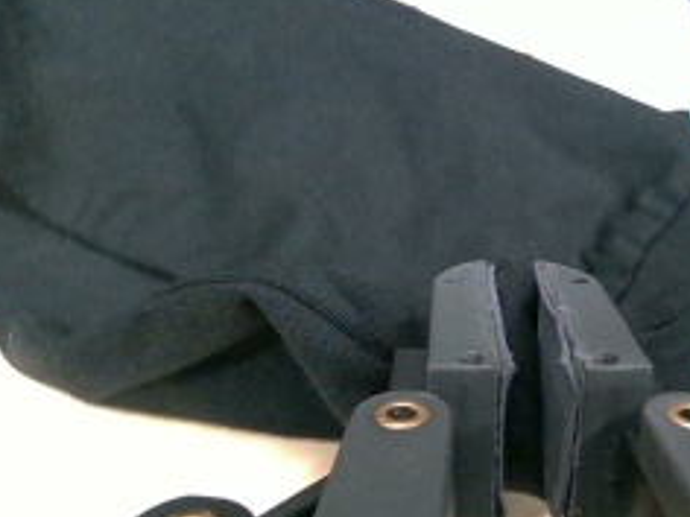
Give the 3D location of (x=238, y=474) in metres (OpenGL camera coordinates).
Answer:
(-0.017, -0.035, -0.105)

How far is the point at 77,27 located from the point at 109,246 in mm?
79

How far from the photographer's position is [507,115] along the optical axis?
0.555ft

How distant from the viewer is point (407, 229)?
0.490ft

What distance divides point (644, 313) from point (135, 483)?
105mm

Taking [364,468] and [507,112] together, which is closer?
[364,468]

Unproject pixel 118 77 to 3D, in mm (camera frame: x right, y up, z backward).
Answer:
(-59, 48, -184)

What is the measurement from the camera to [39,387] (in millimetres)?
136

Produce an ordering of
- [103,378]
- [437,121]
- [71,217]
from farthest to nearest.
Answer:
[437,121] > [71,217] > [103,378]

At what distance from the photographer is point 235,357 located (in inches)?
4.39

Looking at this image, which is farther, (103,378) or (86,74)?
(86,74)

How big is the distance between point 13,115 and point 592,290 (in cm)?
13.1

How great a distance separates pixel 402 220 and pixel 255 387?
60 mm

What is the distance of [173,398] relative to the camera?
0.359ft

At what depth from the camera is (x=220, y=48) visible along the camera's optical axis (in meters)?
0.193

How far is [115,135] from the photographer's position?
17.3 centimetres

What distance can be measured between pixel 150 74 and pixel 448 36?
8.4 centimetres

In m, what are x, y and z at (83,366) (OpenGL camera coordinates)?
(-0.044, -0.019, -0.117)

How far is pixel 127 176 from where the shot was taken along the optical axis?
0.163m

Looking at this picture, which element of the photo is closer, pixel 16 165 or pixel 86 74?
pixel 16 165

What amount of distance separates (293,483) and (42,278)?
72 mm

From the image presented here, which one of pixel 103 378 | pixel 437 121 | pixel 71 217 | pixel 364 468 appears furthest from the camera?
pixel 437 121

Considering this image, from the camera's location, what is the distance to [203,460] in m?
0.112
